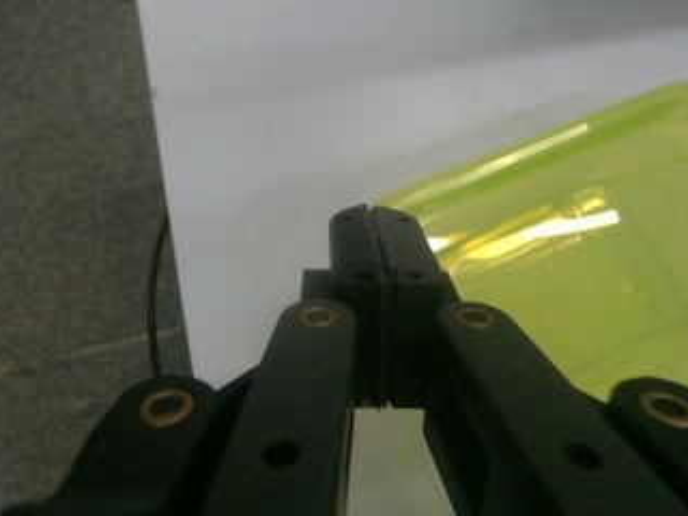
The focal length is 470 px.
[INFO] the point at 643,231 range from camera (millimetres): 201
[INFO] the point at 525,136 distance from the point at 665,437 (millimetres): 175
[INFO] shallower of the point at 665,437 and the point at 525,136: point at 665,437
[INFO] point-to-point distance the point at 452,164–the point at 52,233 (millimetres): 893
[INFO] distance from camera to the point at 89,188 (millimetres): 900
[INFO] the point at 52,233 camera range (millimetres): 867
